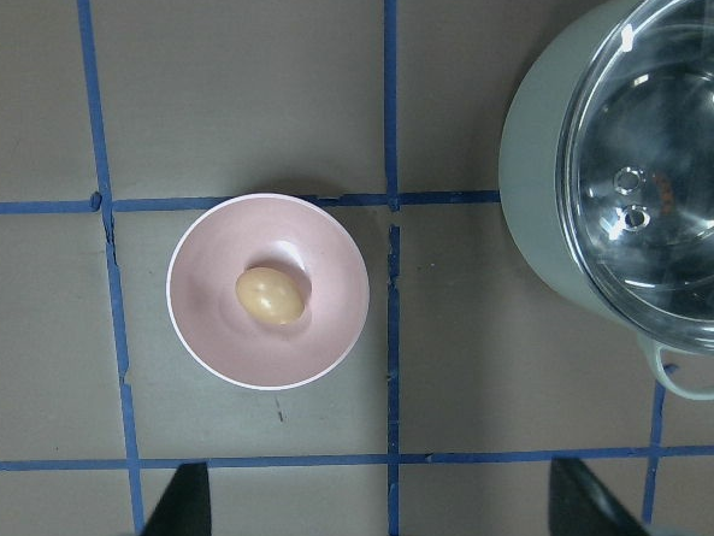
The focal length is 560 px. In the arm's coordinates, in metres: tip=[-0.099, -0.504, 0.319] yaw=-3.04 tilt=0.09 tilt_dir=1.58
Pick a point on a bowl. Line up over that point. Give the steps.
Bowl: pixel (213, 329)
Where the gripper would land: (351, 280)
Error right in the picture: about -0.110 m
Error up in the picture: about -0.042 m
Picture right, in the arm's axes = (cos(yaw), sin(yaw)) = (cos(-3.04), sin(-3.04)) = (-0.995, -0.101)
Picture up, in the arm's axes = (-sin(yaw), cos(yaw)) = (0.101, -0.995)
Move = error right * picture right + error up * picture up = -0.110 * (-0.995, -0.101) + (-0.042) * (0.101, -0.995) = (0.105, 0.053) m
Target = tip + move = (-0.099, -0.504) + (0.105, 0.053) = (0.006, -0.451) m
Distance to move = sqrt(0.105^2 + 0.053^2) = 0.118 m
Lined up before the move (within 0.02 m)? 0.118 >= 0.02, so no
